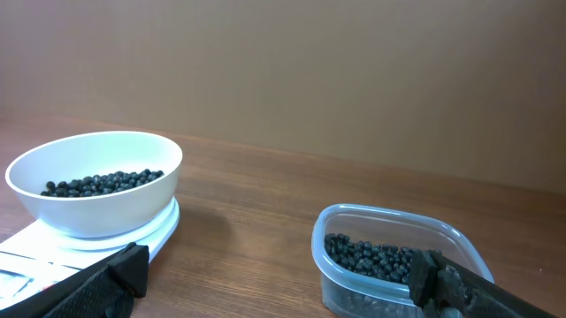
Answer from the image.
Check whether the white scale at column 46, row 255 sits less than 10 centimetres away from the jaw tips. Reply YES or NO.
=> NO
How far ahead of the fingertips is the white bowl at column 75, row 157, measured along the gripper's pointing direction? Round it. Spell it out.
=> Twenty-six centimetres
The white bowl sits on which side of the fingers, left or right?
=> Left
